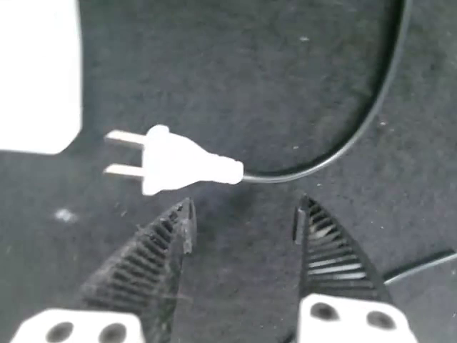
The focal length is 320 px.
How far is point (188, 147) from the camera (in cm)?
12.8
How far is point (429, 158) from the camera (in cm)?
15.4
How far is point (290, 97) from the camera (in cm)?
12.8
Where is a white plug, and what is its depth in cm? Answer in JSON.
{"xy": [176, 162], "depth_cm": 12.9}
